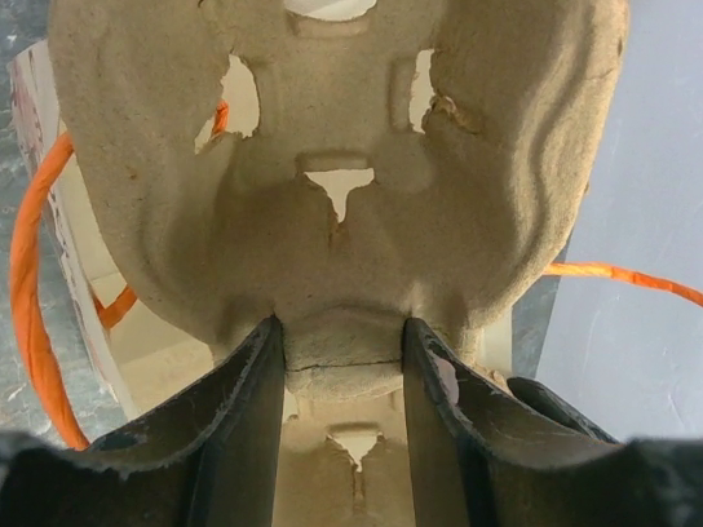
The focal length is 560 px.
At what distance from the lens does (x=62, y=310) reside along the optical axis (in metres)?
0.37

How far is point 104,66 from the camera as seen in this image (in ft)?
0.34

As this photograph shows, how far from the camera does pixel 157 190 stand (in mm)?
120

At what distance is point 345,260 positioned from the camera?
0.15 meters

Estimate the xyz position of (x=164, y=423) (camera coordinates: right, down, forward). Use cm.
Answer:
(-2.7, 2.3, 8.1)

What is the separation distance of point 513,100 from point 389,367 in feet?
0.24

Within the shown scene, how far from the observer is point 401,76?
14.3 centimetres

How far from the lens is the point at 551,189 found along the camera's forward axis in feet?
0.40

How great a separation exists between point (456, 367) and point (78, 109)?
8.7 cm

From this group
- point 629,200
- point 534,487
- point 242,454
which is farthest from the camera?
point 629,200

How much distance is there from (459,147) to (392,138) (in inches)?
0.87

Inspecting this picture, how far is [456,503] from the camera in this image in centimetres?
7.2

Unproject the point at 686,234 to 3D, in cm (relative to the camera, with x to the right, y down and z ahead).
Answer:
(40.1, -3.5, 66.4)

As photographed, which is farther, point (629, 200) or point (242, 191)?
point (629, 200)

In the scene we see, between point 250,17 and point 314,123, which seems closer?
point 250,17

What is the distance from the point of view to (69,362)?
37.9 centimetres

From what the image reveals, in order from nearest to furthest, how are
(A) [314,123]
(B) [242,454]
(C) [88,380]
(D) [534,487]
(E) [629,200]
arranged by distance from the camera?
(D) [534,487] → (B) [242,454] → (A) [314,123] → (C) [88,380] → (E) [629,200]

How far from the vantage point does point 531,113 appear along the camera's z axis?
0.12 meters

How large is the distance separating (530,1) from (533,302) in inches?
25.60

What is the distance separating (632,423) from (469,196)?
680mm

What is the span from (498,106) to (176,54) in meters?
0.07

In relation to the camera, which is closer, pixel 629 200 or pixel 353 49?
pixel 353 49

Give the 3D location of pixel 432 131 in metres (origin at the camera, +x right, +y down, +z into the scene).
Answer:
(0.021, -0.034, 0.144)
